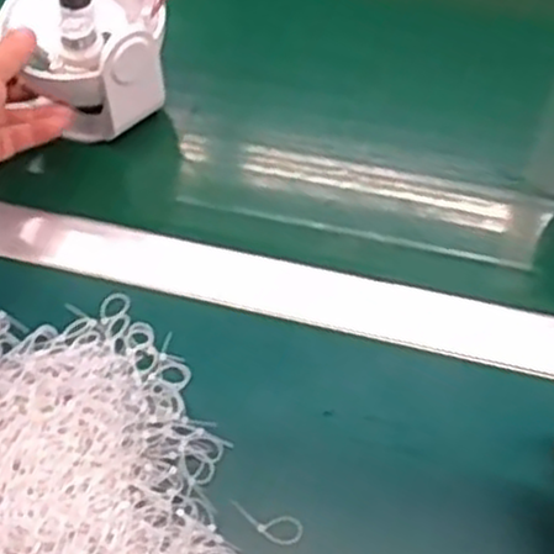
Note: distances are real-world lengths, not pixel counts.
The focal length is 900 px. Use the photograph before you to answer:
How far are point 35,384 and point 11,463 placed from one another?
5.5 centimetres

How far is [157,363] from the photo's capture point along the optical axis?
0.54 meters

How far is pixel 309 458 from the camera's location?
0.52 metres

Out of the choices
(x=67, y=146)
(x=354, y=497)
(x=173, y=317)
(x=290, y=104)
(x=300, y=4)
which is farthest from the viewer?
(x=300, y=4)

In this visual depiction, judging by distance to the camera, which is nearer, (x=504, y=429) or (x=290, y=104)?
(x=504, y=429)

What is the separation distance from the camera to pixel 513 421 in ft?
1.76

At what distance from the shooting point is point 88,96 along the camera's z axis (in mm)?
604

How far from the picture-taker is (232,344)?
0.56m

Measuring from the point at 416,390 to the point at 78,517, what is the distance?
0.691ft

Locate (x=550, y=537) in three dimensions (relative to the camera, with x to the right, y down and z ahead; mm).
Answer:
(142, 136, 488)

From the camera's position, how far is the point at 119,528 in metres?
0.46

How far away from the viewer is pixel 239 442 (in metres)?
0.52

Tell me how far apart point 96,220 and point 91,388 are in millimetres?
221

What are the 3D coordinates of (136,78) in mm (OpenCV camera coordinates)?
(-96, -135, 604)

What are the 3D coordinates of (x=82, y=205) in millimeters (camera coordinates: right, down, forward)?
(-156, -57, 707)

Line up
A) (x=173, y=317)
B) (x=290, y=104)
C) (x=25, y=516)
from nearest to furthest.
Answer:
(x=25, y=516) < (x=173, y=317) < (x=290, y=104)

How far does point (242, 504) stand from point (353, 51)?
1.700 ft

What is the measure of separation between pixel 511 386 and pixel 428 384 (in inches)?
2.02

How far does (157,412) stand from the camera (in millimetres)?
519

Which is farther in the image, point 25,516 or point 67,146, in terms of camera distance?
point 67,146

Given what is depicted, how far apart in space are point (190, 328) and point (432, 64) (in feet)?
1.46

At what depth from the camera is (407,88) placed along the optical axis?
889 mm

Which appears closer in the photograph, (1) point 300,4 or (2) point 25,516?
(2) point 25,516
